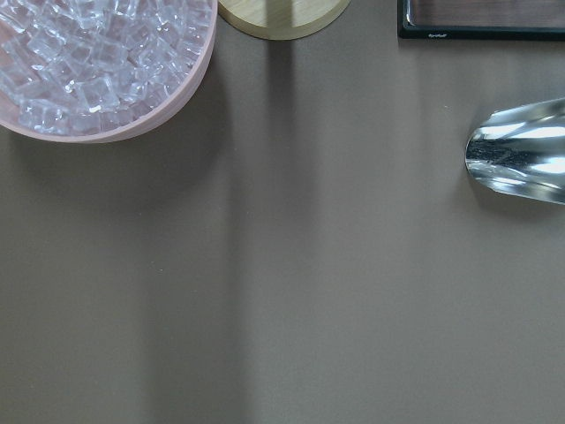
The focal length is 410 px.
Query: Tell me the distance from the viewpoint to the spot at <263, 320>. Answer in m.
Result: About 0.365 metres.
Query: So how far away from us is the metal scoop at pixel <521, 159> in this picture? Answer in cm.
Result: About 35.2 centimetres.
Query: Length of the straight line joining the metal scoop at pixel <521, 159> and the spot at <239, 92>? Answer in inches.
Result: About 10.1 inches.
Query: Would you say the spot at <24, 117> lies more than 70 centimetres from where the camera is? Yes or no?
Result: No.
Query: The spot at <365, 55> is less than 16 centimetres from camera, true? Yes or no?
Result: No.
